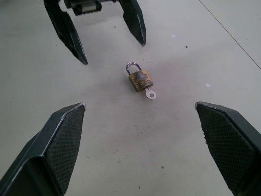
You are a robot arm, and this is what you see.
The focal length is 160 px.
depth of the padlock seen at [140, 79]
Answer in mm. Around 206 mm.
Between the key seen at [151, 93] and the surface at [156, 168], which is nearer the lens? The surface at [156, 168] sits closer.
Would you say the surface at [72, 27] sits under 300 mm away from the camera? Write 1 for yes and 0 for no. 1
Is the surface at [74, 12] farther from the camera than the surface at [229, 109]? Write 1 for yes and 0 for no. 1
nearer the camera? the surface at [169, 106] or the surface at [227, 137] It looks like the surface at [227, 137] is nearer.
Tell me the distance between the camera and the surface at [109, 52]. Answer in mm. Roughly 228 mm from the viewpoint.
Please estimate how far the padlock seen at [140, 79] lies from the key seen at [151, 93]. Answer in mm. 23 mm or so.
